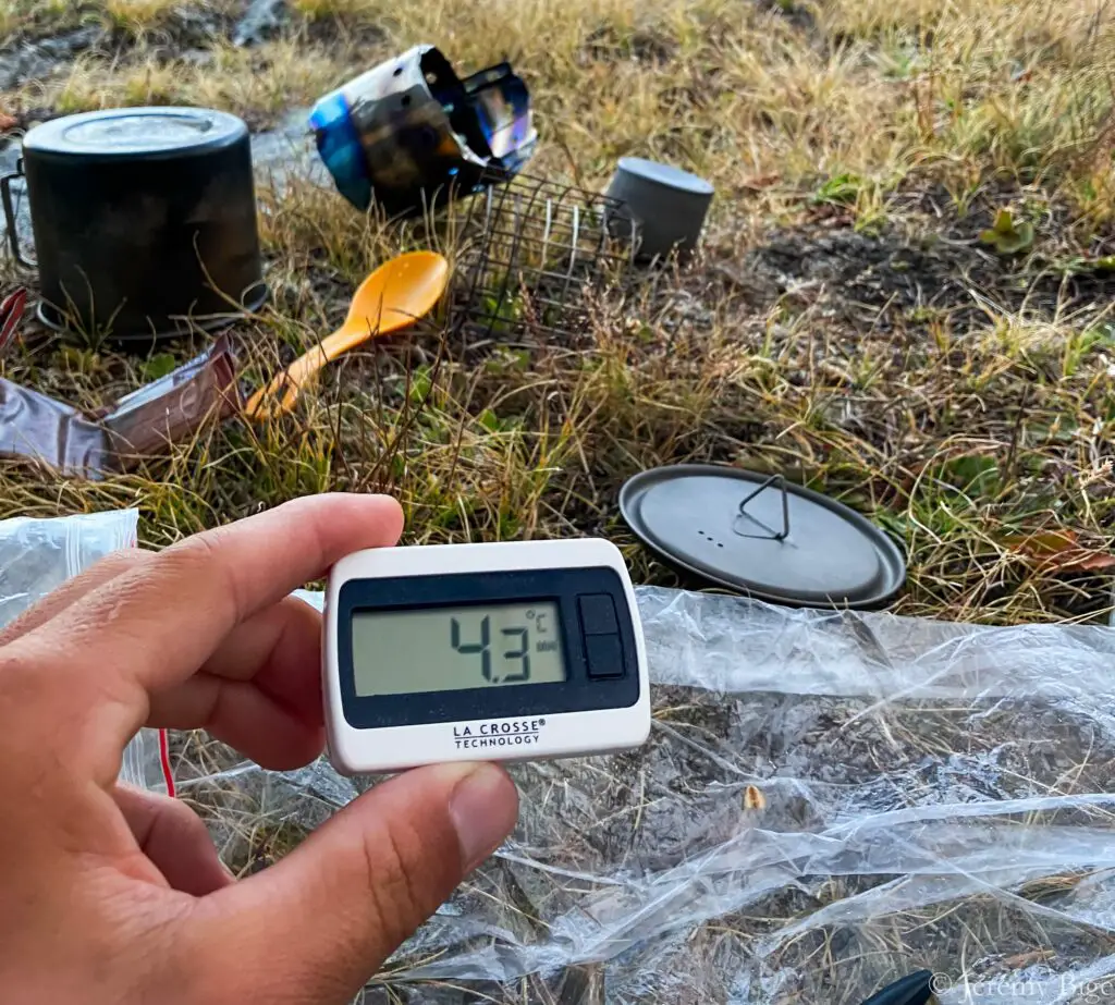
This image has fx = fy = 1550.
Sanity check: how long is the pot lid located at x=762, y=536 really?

about 9.7 centimetres

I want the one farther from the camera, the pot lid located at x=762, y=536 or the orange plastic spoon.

the orange plastic spoon

